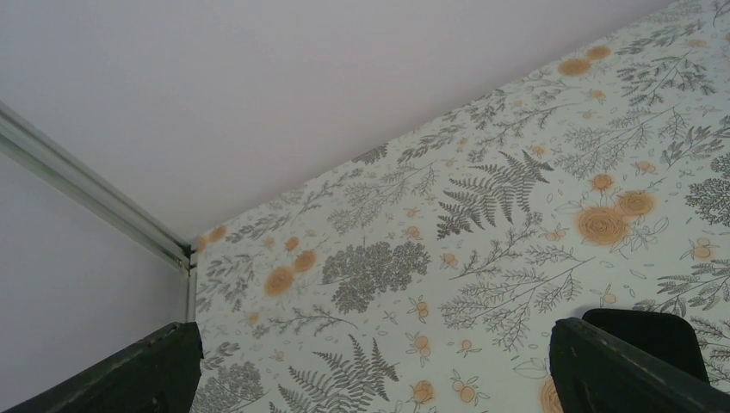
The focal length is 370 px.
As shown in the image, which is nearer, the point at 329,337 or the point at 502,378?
the point at 502,378

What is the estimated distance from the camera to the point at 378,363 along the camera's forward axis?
0.36 metres

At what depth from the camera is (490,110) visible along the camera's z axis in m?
0.52

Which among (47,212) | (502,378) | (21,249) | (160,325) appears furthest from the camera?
(160,325)

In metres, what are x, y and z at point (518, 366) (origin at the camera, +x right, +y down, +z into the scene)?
(0.131, 0.138, 0.318)

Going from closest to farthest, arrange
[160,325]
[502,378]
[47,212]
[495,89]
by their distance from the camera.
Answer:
[502,378], [47,212], [160,325], [495,89]

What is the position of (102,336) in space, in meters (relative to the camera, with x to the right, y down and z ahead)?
(-0.287, 0.142, 0.400)

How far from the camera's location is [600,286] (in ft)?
1.10

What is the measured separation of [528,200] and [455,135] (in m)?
0.15

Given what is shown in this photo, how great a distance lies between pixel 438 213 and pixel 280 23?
280 millimetres

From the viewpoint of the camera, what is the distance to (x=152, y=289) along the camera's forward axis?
50.3 cm

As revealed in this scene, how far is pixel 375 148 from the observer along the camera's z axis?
1.852 feet

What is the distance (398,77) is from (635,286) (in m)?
0.36

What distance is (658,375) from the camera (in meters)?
0.06

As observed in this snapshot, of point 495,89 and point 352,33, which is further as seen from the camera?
point 495,89

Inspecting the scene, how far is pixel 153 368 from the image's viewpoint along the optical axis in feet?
0.25

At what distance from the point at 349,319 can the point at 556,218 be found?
0.24 m

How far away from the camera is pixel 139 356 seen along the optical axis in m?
0.07

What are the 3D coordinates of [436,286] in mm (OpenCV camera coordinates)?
(73, 85, 389)

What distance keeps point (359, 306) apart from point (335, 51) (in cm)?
30.1

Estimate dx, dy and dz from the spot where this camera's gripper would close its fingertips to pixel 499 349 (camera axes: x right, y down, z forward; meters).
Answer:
(0.117, 0.094, 0.236)

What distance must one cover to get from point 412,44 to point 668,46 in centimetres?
33.5

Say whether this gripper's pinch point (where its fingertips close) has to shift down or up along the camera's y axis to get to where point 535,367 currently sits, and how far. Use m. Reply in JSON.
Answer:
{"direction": "down", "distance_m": 0.103}

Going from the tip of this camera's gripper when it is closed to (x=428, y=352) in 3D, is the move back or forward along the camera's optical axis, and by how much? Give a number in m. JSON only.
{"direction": "forward", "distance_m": 0.256}

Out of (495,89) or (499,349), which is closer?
(499,349)

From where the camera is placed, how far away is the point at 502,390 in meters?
0.31

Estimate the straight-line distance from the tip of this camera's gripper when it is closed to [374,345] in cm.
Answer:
29.7
